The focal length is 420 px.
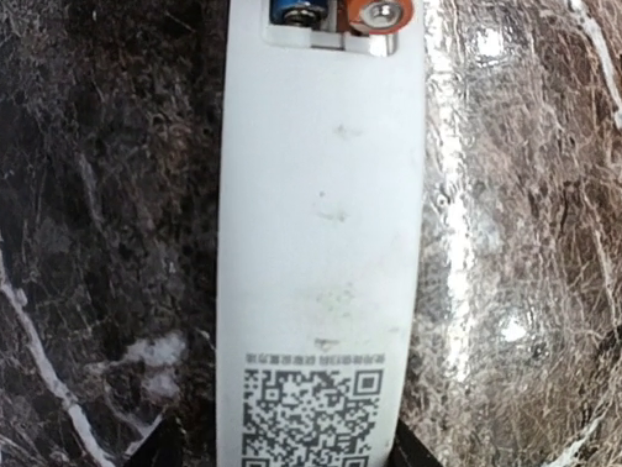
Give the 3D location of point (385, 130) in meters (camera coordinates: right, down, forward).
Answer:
(0.013, -0.017, 0.070)

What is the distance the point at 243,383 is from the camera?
0.241 ft

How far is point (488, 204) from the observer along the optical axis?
0.307 ft

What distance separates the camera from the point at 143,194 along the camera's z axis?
0.290 feet

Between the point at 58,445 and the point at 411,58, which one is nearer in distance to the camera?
the point at 411,58

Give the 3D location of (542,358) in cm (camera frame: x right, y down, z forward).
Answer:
(6.3, 3.4, 10.0)

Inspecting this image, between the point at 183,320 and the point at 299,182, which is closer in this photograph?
the point at 299,182

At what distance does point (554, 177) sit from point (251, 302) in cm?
7.9

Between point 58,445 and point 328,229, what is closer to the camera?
point 328,229

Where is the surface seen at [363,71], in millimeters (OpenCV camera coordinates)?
(9, -27, 68)

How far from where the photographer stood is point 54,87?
3.30 inches

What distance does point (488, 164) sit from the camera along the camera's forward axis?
0.092 m

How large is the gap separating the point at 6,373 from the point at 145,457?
48mm

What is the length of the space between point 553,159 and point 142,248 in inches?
3.97

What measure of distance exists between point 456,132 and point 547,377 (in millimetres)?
71

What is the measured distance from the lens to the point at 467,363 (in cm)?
9.8

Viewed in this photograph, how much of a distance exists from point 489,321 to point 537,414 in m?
0.037

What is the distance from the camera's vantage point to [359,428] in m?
0.077

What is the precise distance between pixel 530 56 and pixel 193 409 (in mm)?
120

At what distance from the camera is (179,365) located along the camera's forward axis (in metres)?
0.094

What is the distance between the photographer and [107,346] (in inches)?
3.64
